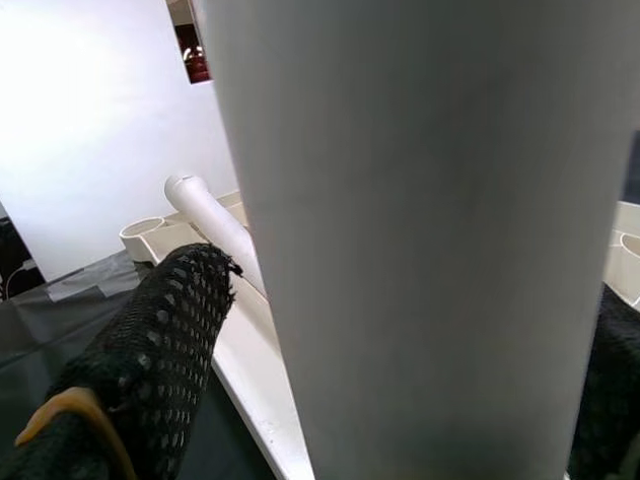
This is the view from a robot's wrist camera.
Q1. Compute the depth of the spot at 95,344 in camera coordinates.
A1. approx. 0.061 metres

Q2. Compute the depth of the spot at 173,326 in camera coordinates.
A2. approx. 0.069 metres

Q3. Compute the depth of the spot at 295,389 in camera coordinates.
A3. approx. 0.071 metres

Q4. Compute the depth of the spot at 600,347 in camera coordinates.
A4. approx. 0.061 metres

